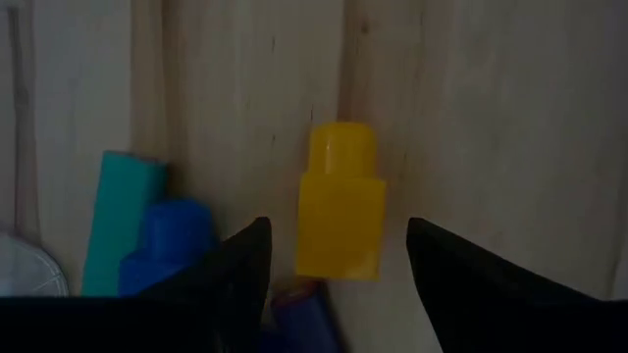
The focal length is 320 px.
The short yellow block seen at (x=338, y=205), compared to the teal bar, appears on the right side in the image.
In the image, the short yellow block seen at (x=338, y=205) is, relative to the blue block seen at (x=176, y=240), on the right.
